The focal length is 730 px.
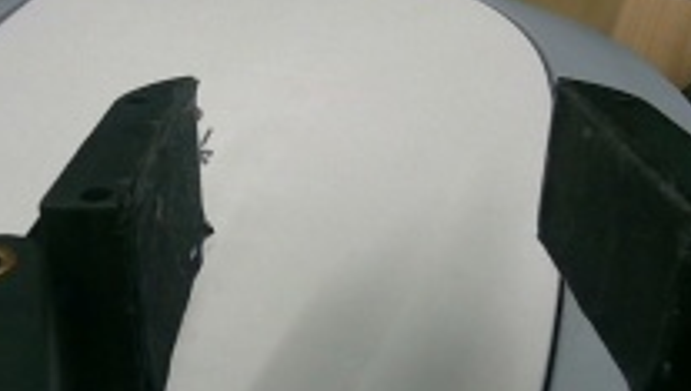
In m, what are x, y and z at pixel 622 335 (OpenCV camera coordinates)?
(0.035, 0.018, 0.094)

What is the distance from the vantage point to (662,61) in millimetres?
555

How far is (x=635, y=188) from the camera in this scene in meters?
0.090

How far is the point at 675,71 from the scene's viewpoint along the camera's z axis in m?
0.546

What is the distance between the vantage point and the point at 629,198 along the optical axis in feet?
0.300

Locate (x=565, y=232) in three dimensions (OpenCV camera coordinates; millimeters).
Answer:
(33, 5, 112)

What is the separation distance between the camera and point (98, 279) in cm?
8.0

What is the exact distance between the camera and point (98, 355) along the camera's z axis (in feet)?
0.275

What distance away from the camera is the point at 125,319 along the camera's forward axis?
0.269 feet

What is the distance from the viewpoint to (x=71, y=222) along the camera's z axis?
77mm

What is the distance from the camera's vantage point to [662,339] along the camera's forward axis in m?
0.085
